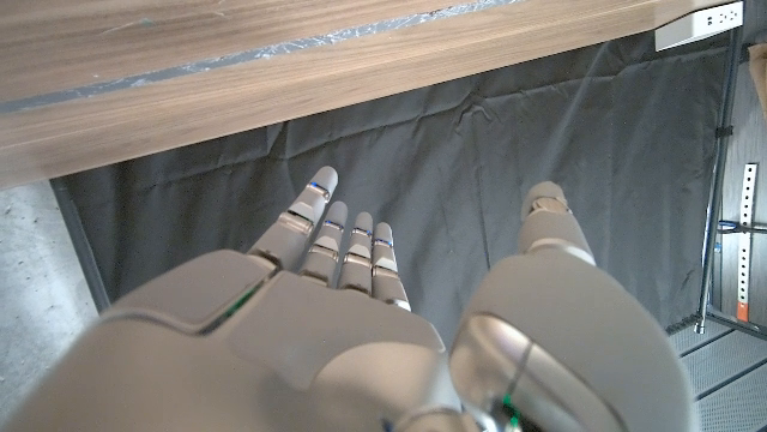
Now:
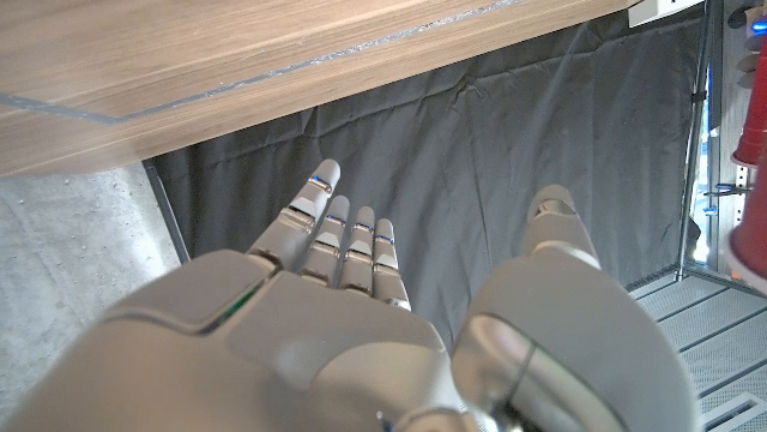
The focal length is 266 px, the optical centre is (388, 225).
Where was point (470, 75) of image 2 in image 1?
[477, 93]
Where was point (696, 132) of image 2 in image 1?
[721, 170]
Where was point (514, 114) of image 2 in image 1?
[526, 141]
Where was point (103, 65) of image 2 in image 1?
out of view
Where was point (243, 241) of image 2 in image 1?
hidden
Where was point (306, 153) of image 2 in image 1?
[271, 178]
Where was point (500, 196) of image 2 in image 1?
[508, 235]
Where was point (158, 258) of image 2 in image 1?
[70, 306]
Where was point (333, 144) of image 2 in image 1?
[307, 168]
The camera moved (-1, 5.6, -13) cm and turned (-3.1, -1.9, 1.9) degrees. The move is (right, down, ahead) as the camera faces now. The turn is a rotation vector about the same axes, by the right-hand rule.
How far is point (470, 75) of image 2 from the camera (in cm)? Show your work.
In image 1: (477, 93)
Lens distortion: small, but non-square pixels can throw off triangulation
Estimated depth ≈ 68.1 cm
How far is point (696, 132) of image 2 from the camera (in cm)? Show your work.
In image 1: (721, 170)
Lens distortion: small
Without the rotation = (721, 170) rotated by (3.1, 1.9, -1.9) degrees = (747, 140)
Parallax in x = 747 - 696 = 51 px
Pixels from centre = 747 - 388 = 359 px
Depth = (focal length * move right - pixels from centre * move ahead) / parallax = (266 * (-1) - 359 * (-13)) / 51 = (-266 - (-4667)) / 51 = 4401 / 51 = 86.3 cm
